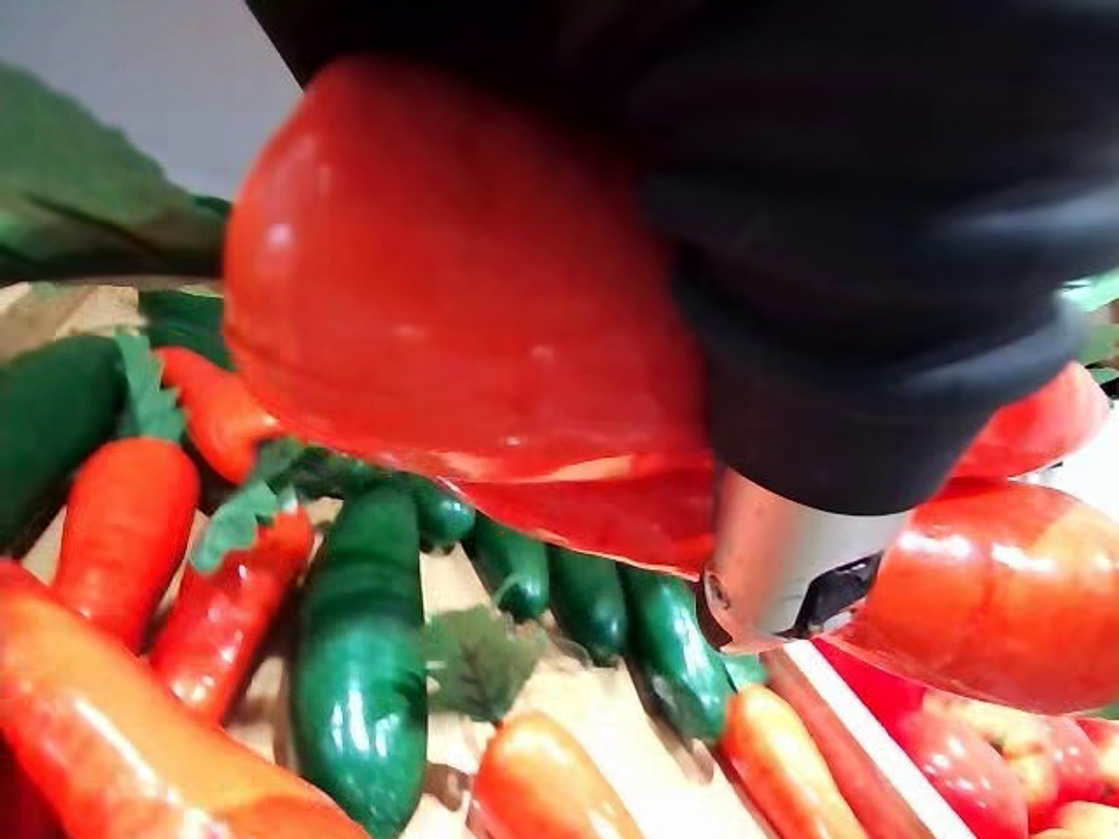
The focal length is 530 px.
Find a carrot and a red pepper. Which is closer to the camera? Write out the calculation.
Carrot: pixel (766, 743), depth ≈ 27.6 cm
Red pepper: pixel (222, 612), depth ≈ 20.9 cm
Depths: 20.9 < 27.6
Closer: red pepper
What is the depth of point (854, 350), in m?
0.06
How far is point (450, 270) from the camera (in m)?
0.07
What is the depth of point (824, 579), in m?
0.08
